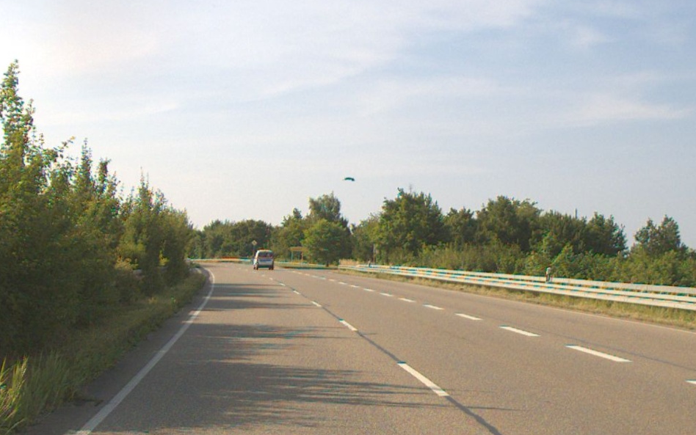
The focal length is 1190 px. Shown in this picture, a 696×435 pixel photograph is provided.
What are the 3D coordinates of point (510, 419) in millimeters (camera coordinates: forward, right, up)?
(11637, 1590, -1897)

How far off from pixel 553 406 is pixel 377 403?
1.90 m

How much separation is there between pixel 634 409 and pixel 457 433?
3.01m

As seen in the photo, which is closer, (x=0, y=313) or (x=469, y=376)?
(x=0, y=313)

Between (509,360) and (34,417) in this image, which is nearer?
(34,417)

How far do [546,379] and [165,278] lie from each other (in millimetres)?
30579

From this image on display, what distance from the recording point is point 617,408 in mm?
12720

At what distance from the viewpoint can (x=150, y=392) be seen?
13.5 m

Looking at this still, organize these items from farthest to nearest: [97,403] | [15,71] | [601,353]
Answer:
[601,353], [15,71], [97,403]

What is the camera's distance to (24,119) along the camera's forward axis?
594 inches

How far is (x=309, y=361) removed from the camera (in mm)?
17791

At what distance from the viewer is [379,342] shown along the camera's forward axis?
22.0m

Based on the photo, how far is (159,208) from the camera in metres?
37.4

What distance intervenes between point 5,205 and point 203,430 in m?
4.60

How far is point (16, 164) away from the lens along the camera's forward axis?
14.6 metres

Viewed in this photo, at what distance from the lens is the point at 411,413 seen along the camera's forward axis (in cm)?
1202

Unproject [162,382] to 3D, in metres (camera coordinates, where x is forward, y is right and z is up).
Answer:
(14.40, -2.27, -1.93)

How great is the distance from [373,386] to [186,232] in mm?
41808

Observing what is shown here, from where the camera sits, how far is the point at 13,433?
974cm

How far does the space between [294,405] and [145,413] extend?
166 cm

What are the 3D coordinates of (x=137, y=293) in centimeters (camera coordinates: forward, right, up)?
(3036, -543, -187)

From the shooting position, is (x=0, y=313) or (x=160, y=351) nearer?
(x=0, y=313)

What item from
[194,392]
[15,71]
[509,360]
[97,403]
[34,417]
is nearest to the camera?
[34,417]
